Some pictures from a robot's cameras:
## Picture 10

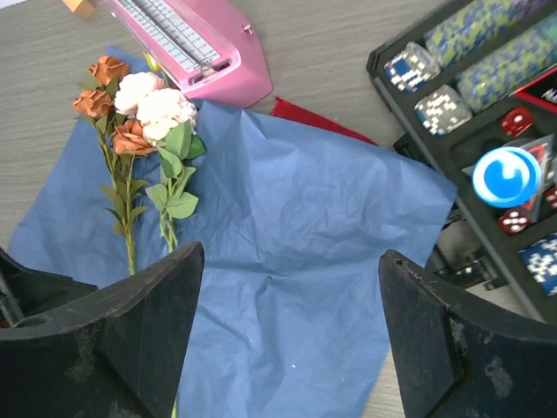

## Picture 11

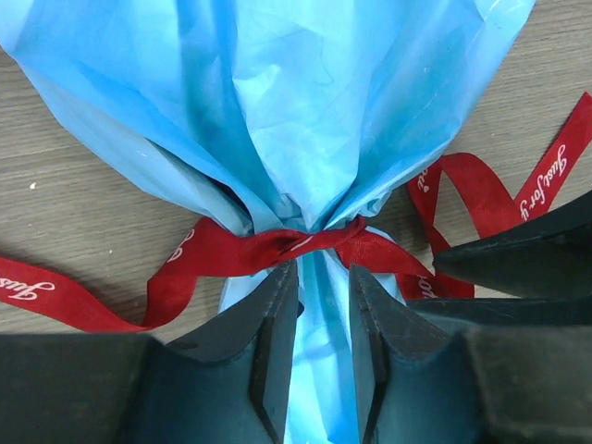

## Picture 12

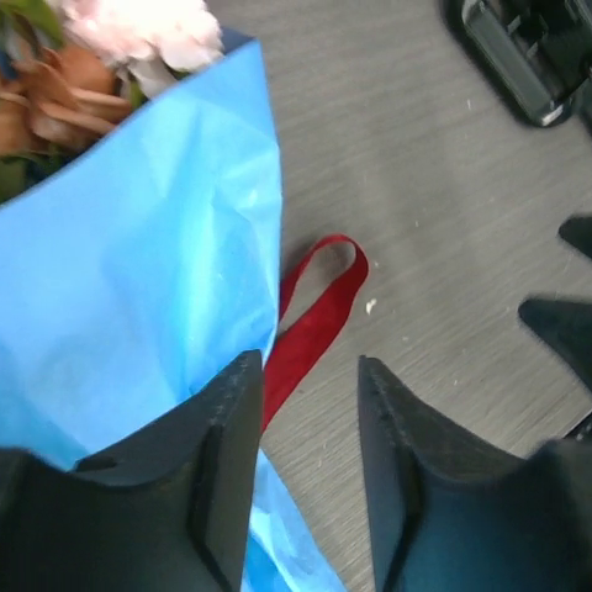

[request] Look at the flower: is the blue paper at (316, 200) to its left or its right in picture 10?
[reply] right
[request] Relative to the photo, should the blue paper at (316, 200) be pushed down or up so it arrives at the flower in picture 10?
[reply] up
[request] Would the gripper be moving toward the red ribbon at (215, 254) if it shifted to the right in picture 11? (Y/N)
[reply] N
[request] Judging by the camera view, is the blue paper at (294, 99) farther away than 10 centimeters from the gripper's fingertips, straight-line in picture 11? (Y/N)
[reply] N
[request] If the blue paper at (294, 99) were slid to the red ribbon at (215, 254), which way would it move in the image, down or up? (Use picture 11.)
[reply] down
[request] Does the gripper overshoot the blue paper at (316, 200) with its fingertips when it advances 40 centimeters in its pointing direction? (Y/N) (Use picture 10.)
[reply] Y
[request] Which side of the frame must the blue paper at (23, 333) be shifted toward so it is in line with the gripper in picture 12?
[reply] right
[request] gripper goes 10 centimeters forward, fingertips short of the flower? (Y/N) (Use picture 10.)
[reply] Y
